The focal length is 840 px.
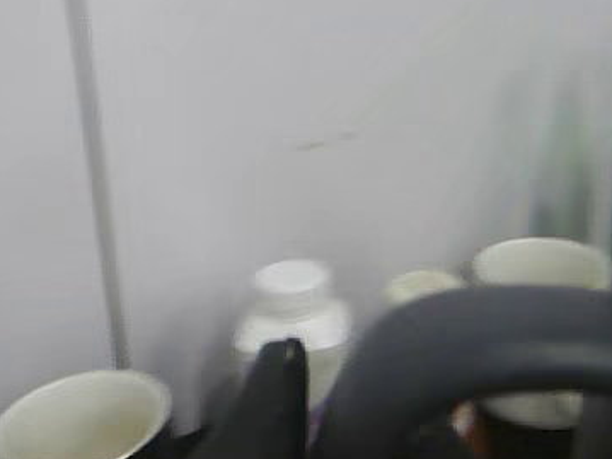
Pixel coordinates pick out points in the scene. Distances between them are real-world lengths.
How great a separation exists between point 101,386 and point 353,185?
8.18 inches

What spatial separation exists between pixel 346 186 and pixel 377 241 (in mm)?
49

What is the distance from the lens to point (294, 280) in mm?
454

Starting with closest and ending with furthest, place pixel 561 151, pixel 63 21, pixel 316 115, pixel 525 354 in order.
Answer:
1. pixel 525 354
2. pixel 63 21
3. pixel 316 115
4. pixel 561 151

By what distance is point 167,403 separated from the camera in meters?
0.413

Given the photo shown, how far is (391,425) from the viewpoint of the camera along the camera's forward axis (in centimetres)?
8.0

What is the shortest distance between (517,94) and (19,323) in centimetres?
36.4

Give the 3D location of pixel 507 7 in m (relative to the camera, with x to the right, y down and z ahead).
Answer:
(0.138, -0.152, 0.565)

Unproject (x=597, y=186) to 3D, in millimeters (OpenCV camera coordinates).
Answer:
(229, -34, 657)

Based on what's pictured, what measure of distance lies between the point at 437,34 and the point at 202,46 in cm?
16.5

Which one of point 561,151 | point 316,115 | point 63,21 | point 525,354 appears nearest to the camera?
point 525,354

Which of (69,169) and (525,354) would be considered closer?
(525,354)

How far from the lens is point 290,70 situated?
1.652 feet

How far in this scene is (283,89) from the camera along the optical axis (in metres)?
0.505

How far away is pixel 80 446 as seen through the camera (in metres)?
0.429

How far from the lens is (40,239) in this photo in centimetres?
45.9

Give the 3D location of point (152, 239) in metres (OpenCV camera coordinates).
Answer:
(-0.090, 0.006, 0.492)

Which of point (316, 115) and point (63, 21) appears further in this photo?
point (316, 115)

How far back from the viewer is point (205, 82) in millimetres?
479

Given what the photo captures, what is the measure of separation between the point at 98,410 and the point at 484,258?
0.265m

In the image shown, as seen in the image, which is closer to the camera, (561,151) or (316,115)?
(316,115)

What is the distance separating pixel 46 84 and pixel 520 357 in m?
0.400

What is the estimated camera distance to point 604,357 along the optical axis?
0.258 feet
